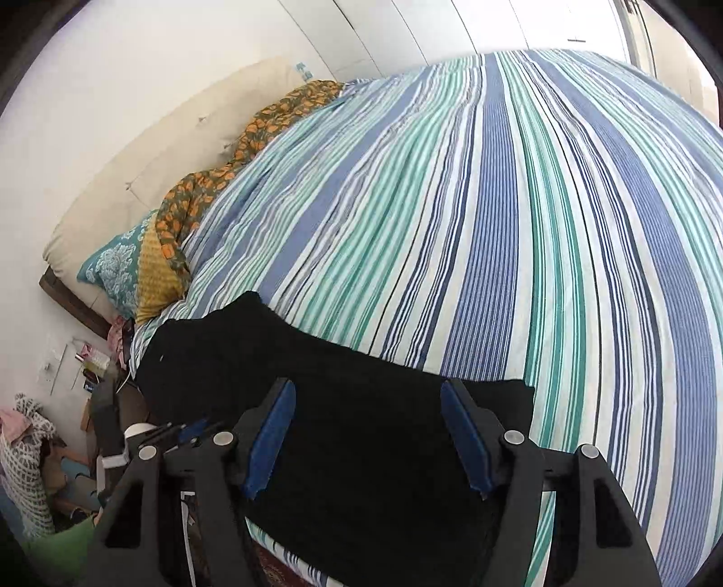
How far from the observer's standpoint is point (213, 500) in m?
0.047

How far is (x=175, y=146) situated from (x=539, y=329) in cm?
127.3

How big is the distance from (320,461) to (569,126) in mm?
569

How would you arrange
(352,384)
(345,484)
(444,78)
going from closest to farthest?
1. (345,484)
2. (352,384)
3. (444,78)

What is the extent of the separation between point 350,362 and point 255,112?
1396mm

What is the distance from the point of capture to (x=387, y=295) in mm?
288

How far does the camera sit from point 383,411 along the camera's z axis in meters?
0.201

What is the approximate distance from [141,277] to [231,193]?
1.181 ft

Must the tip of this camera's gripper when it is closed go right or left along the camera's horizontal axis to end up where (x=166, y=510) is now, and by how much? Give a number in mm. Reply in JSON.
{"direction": "left", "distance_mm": 58}

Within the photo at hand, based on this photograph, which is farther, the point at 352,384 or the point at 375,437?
the point at 352,384

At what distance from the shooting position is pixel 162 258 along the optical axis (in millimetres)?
548

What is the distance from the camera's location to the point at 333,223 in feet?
1.397

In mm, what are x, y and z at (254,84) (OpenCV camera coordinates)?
(-571, -1180, 994)

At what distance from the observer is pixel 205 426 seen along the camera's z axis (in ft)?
0.853

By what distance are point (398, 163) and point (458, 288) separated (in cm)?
30.4

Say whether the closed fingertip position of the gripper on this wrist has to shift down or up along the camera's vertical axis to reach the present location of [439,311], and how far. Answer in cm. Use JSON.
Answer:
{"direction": "up", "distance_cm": 3.7}

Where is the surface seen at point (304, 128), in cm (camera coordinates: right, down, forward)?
(-22.0, -67.1, 84.3)

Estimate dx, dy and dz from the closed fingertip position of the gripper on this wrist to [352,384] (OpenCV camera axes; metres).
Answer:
(-0.011, 0.025, 0.100)

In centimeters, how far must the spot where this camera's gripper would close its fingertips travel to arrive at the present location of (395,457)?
8.1

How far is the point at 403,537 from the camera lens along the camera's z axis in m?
0.130

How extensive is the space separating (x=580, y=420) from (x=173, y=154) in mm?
1314

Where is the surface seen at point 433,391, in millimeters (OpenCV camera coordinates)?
(50, 58, 192)

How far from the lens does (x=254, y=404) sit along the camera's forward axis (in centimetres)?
26.6

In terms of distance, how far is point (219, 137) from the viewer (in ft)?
3.017

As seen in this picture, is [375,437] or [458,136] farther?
[458,136]

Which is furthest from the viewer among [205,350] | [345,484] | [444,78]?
[444,78]

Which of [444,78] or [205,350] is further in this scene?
[444,78]
